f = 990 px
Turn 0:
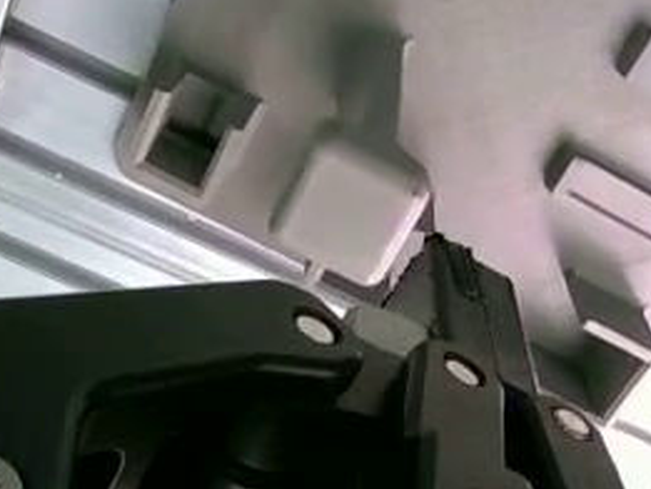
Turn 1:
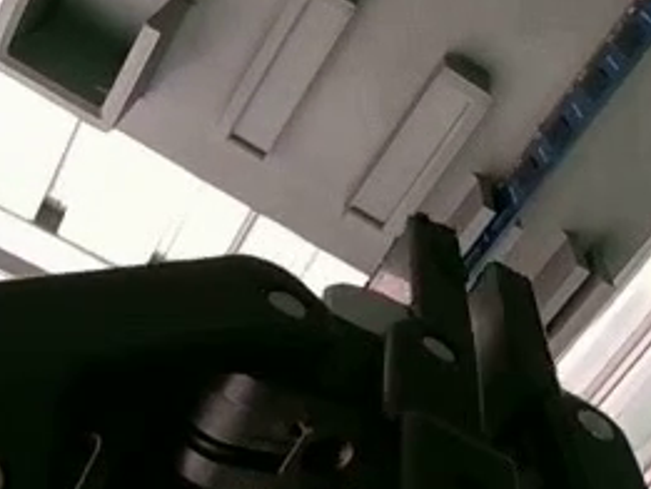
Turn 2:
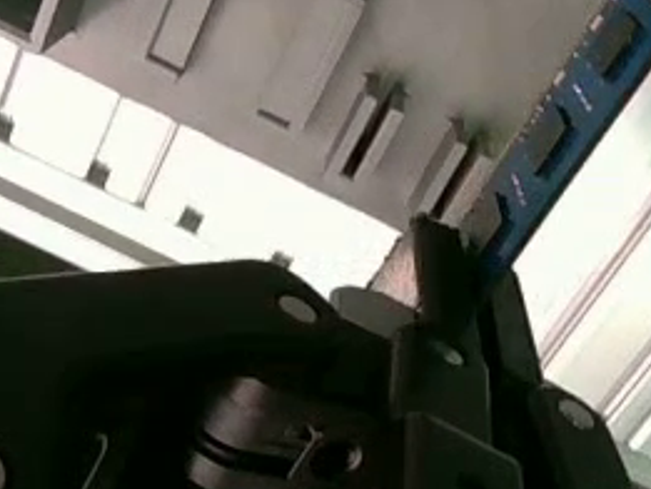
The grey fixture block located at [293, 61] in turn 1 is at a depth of 29.8 centimetres.
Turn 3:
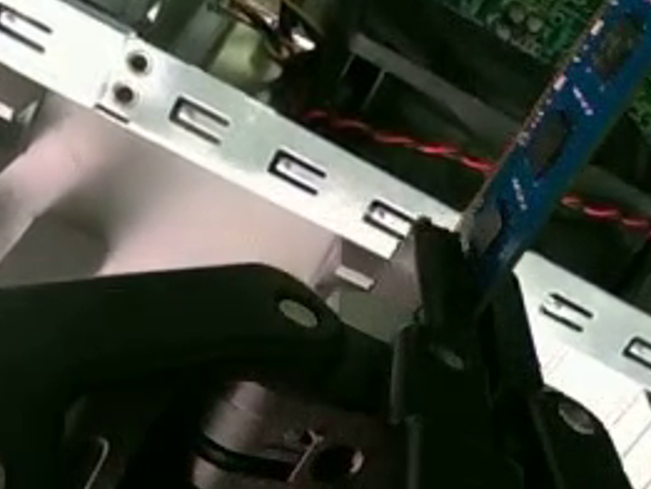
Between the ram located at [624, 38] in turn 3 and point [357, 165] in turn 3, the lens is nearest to the ram located at [624, 38] in turn 3.
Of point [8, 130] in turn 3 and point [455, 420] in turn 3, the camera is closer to point [455, 420] in turn 3.
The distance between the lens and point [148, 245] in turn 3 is 39.7 centimetres.
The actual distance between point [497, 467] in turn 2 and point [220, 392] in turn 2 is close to 3.1 centimetres.
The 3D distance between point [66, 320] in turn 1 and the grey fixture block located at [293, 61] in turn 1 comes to 20.8 centimetres.
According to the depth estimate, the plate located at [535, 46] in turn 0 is 34.2 centimetres from the camera.
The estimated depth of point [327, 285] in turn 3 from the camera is 38.8 centimetres.
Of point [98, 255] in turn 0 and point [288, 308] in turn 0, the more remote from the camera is point [98, 255] in turn 0.
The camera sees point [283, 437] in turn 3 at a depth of 11.1 centimetres.
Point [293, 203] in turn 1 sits 32.3 centimetres from the camera.
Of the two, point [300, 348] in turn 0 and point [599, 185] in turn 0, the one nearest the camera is point [300, 348] in turn 0.
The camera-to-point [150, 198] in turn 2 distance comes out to 40.1 centimetres.
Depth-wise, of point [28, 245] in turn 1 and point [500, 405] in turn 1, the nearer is point [500, 405] in turn 1.
